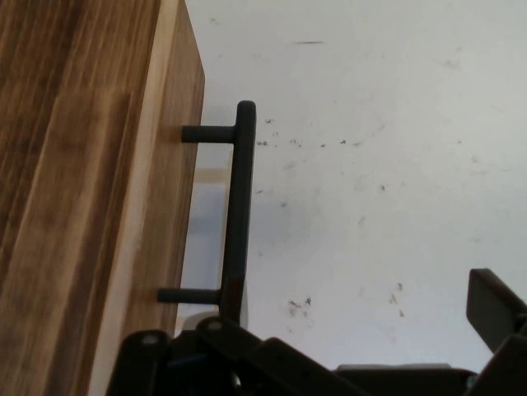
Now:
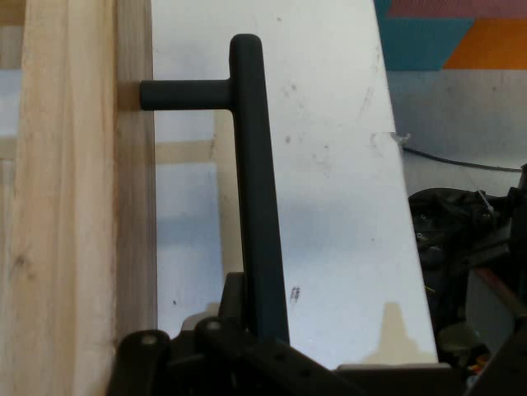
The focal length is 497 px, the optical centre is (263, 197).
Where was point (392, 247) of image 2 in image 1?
out of view
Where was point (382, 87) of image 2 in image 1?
out of view
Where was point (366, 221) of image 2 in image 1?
out of view
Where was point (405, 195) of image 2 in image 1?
out of view
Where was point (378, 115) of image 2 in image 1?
out of view
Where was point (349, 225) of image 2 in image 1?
out of view
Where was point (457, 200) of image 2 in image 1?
out of view
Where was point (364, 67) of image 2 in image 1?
out of view
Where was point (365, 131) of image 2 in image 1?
out of view
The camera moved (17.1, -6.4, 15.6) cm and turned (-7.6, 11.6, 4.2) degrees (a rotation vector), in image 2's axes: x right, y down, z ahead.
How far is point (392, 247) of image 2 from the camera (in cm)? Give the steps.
Match in image 1: out of view, so can't triangulate
Depth ~ 27.6 cm
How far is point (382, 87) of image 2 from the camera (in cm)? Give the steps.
Match in image 1: out of view, so can't triangulate
Depth ~ 30.9 cm
